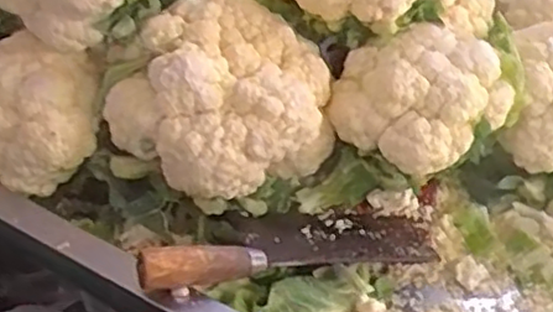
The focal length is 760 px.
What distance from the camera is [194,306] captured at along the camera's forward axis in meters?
0.598

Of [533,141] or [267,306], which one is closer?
[267,306]

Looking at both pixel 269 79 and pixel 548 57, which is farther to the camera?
pixel 548 57

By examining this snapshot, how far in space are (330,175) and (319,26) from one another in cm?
14.5

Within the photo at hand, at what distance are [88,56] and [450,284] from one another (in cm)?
39.6

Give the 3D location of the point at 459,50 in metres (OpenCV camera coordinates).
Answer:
(0.162, -0.093, 0.673)

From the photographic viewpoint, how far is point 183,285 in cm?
59.8

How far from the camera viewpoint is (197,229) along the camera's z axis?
70.8 cm

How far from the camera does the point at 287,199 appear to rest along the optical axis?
723 millimetres

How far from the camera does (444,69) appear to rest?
2.185ft

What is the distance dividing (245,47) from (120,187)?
0.578ft

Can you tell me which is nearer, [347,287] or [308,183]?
[347,287]

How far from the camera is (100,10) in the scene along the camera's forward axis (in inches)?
26.40

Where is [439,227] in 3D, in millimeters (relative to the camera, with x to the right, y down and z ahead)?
(161, 70, 747)

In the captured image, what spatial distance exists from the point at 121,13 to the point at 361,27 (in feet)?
0.707

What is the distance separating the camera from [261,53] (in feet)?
2.229

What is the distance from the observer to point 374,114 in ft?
2.227

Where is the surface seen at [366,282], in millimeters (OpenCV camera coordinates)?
(82, 115, 687)

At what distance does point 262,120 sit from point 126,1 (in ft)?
0.523

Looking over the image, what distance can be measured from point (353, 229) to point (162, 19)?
257 millimetres

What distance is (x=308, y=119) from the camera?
657 millimetres
